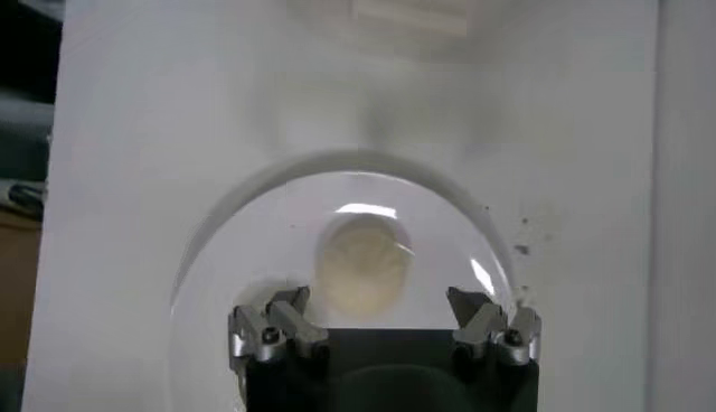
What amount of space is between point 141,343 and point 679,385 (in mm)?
534

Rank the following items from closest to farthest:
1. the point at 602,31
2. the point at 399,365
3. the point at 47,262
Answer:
1. the point at 399,365
2. the point at 47,262
3. the point at 602,31

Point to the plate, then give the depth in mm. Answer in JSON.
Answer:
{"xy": [225, 258], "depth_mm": 315}

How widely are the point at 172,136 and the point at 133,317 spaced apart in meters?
0.16

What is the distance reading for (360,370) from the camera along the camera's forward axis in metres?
0.14

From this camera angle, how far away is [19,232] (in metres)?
0.96

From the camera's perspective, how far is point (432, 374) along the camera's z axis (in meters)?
0.13

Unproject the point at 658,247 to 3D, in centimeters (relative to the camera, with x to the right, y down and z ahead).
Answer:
(32.2, 4.4, 39.4)

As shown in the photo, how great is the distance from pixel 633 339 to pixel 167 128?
51.2 centimetres

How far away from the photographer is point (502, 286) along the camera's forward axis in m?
0.35

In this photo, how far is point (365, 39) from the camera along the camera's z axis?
0.35m

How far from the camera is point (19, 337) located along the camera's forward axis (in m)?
0.96

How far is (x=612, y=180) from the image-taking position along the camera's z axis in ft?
1.27

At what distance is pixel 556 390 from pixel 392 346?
1.034 ft

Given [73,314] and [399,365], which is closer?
[399,365]

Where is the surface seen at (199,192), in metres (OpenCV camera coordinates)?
(-0.146, -0.014, 0.328)

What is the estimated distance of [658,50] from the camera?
398 mm

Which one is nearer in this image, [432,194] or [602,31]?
[432,194]
